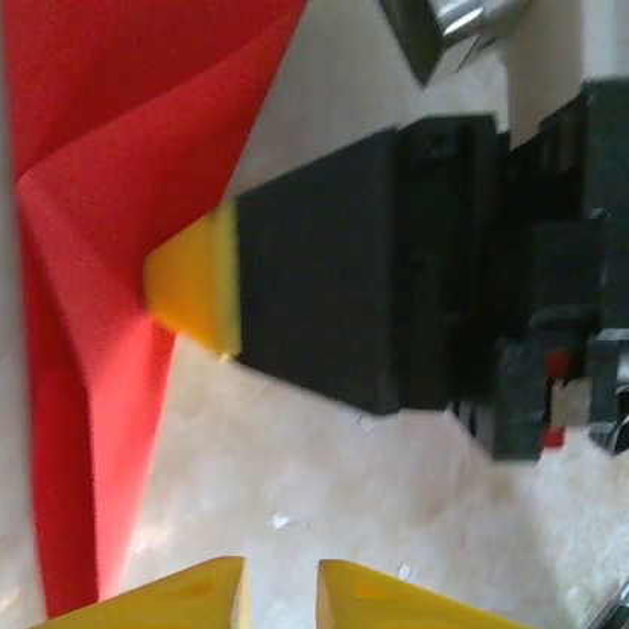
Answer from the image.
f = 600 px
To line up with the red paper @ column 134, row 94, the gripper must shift left.
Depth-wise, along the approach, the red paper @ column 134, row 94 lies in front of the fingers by 9.1cm.
